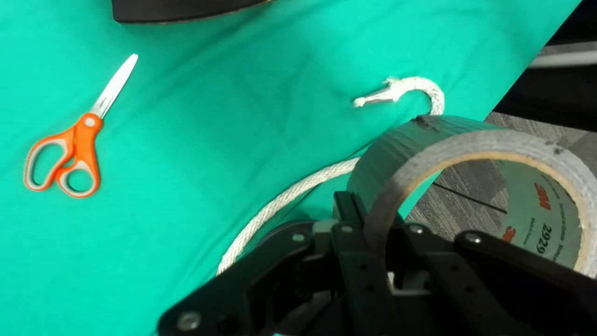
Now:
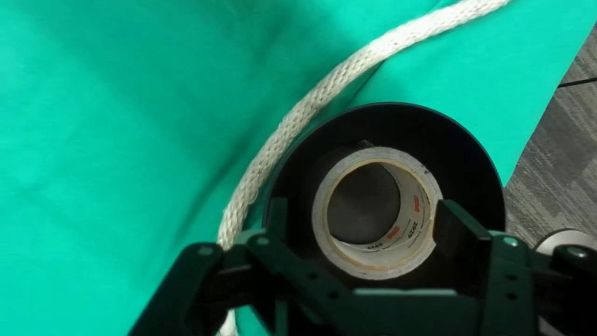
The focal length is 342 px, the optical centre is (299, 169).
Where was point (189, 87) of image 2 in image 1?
[214, 186]
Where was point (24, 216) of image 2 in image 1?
[117, 247]
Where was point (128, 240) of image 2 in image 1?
[170, 263]
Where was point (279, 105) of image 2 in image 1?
[261, 199]
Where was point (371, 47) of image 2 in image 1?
[314, 175]
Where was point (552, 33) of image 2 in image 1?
hidden
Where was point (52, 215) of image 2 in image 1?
[131, 247]
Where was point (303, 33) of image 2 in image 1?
[280, 162]
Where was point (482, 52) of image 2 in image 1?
hidden
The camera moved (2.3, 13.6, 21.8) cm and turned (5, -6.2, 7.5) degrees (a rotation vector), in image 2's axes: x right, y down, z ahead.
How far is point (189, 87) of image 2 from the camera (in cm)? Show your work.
Same point in image 1: (214, 186)
Lens distortion: small
Without the rotation = (214, 186) rotated by (-5, 6.2, -7.5) degrees = (257, 224)
Parallax in y = 224 - 87 = 137 px
Pixels from centre = 224 - 169 = 55 px
Depth = (focal length * move down - pixels from centre * move ahead) / parallax = (342 * 13.6 - 55 * 21.8) / 137 = (4651.2 - 1199) / 137 = 3452.2 / 137 = 25.2 cm
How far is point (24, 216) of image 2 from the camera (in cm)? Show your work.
Same point in image 1: (117, 247)
Lens distortion: small
Without the rotation = (117, 247) rotated by (-5, 6.2, -7.5) degrees = (171, 295)
Parallax in x = 171 - 24 = 147 px
Pixels from centre = 171 - 299 = -128 px
Depth = (focal length * move right - pixels from centre * move ahead) / parallax = (342 * 2.3 - (-128) * 21.8) / 147 = (786.6 - (-2790.4)) / 147 = 3577 / 147 = 24.3 cm
